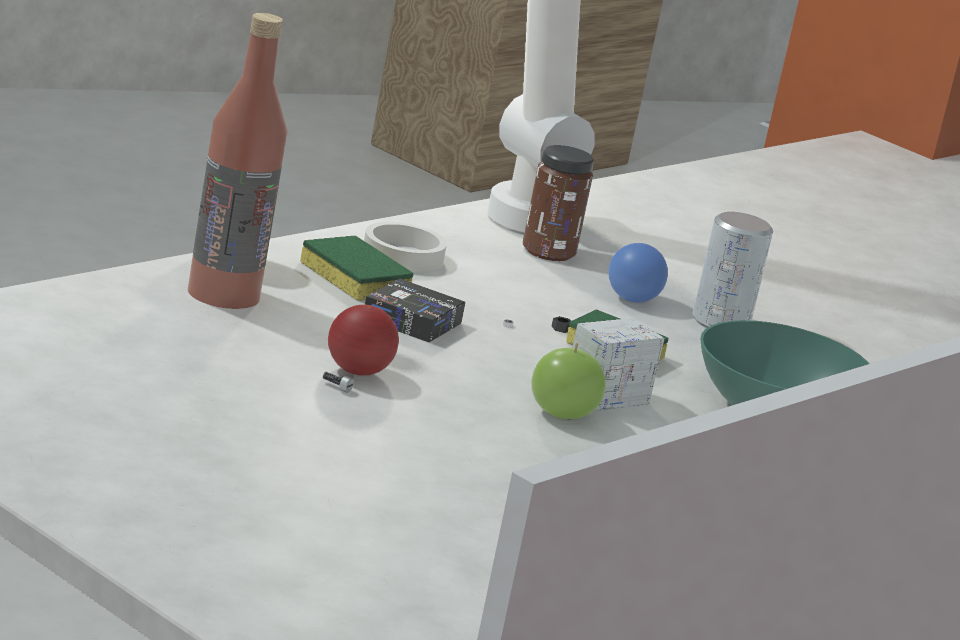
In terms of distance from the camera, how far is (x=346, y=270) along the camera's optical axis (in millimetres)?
2742

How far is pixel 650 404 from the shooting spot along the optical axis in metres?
2.620

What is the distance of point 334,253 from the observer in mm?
2779

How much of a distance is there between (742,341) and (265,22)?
60.4cm

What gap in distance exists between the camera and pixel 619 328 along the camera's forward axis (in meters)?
2.593

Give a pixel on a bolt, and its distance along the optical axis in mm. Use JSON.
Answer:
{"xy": [342, 382], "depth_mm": 2499}

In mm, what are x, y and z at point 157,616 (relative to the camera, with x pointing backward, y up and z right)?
(-2044, -235, -256)

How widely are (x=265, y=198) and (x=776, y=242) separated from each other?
80.5 cm

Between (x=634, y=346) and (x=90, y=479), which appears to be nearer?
(x=90, y=479)

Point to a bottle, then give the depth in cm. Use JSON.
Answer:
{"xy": [241, 180], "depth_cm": 259.7}

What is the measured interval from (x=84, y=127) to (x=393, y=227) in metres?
2.732

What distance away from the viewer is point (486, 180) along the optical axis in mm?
5607

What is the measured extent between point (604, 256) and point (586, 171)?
0.127 meters

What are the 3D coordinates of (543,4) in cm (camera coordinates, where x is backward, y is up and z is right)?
(-292.8, 35.8, 7.2)

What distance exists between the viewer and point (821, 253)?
3.163 m

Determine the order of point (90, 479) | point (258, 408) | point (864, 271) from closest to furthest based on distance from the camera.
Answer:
1. point (90, 479)
2. point (258, 408)
3. point (864, 271)

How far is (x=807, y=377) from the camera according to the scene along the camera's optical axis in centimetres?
271.1

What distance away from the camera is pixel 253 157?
2.589 metres

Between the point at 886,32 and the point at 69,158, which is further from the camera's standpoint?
the point at 69,158
